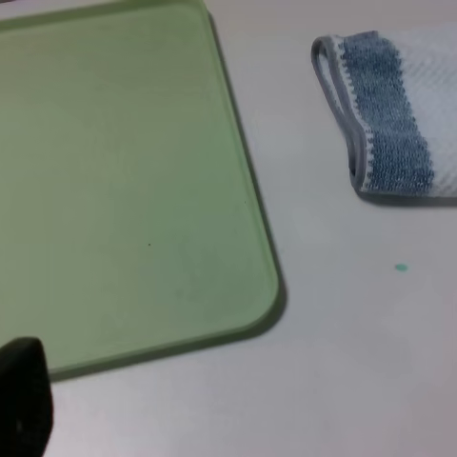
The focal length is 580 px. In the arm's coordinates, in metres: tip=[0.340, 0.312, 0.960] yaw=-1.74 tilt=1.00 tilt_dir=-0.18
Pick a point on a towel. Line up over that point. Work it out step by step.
Towel: at (448, 109)
Where the gripper would land: below the picture
Gap right in the picture ≈ 0.146 m
Gap up in the picture ≈ 0.292 m
Picture right, in the arm's axes = (cos(yaw), sin(yaw)) = (cos(-1.74), sin(-1.74)) = (-0.168, -0.986)
Picture up, in the arm's axes = (-sin(yaw), cos(yaw)) = (0.986, -0.168)
Move = gap right × picture right + gap up × picture up = 0.146 × (-0.168, -0.986) + 0.292 × (0.986, -0.168) = (0.263, -0.193) m
Target = tip + move = (0.340, 0.312) + (0.263, -0.193) = (0.603, 0.119) m
Distance to move = √(0.263² + (-0.193)²) = 0.326 m
Lined up already (within 0.02 m)? 0.326 ≥ 0.02, so no
